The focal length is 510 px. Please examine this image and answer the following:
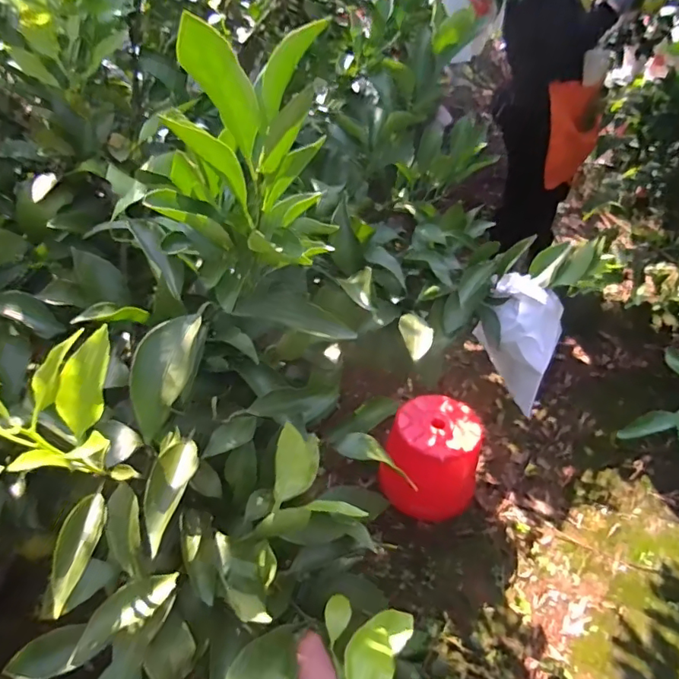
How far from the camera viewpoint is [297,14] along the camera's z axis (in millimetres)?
1039

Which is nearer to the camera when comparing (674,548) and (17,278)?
(17,278)

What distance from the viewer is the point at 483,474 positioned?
1.632 meters

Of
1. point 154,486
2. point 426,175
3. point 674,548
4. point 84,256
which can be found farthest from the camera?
point 674,548

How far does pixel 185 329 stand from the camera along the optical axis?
33.8cm

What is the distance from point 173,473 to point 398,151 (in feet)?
1.514

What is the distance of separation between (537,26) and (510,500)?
1427mm

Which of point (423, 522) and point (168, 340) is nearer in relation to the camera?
point (168, 340)

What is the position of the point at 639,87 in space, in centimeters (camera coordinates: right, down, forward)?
(99.3, -83.5, 174.0)

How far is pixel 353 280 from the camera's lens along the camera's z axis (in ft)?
1.648

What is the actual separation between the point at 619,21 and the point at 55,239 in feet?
5.896

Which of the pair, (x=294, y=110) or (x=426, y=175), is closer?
(x=294, y=110)

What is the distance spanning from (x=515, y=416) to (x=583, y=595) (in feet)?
1.983

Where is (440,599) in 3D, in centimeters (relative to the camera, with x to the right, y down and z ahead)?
(26.0, 67.2, 132.2)

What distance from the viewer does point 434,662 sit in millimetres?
1176

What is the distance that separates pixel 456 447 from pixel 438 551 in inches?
11.40

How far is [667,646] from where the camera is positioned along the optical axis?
1192 mm

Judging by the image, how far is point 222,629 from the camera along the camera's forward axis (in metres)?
0.327

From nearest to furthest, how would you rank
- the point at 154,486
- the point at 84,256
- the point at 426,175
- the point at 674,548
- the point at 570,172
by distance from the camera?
the point at 154,486, the point at 84,256, the point at 426,175, the point at 674,548, the point at 570,172

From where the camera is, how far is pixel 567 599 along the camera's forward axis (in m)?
1.333

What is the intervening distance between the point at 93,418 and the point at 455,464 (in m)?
1.339

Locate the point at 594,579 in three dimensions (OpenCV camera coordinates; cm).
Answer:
(66.3, 62.7, 134.8)

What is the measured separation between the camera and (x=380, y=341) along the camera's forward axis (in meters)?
0.509
